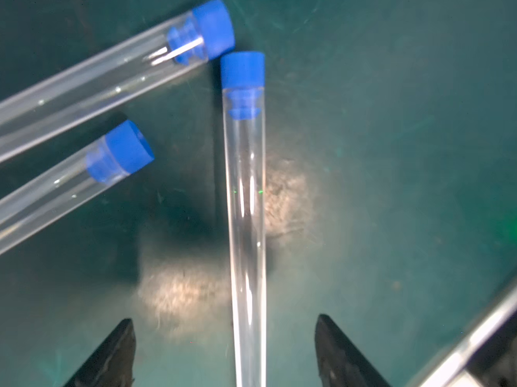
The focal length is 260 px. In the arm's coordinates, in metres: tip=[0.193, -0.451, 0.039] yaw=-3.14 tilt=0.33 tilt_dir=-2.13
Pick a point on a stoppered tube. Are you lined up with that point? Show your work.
Stoppered tube: at (245, 223)
Spot straight below the gripper: (216, 273)
Gap right in the image ≈ 0.013 m
Gap up in the image ≈ 0.022 m
Image right, in the arm's axes = (cos(yaw), sin(yaw)) = (cos(-3.14), sin(-3.14)) = (-1.000, -0.002)
Image up, in the arm's axes = (-sin(yaw), cos(yaw)) = (0.002, -1.000)
Move = gap right × image right + gap up × image up = 0.013 × (-1.000, -0.002) + 0.022 × (0.002, -1.000) = (-0.013, -0.022) m
New position = tip + move = (0.193, -0.451) + (-0.013, -0.022) = (0.180, -0.473) m
Distance to move = √((-0.013)² + (-0.022)²) = 0.026 m
Lined up (within 0.02 m)? 0.026 ≥ 0.02, so no
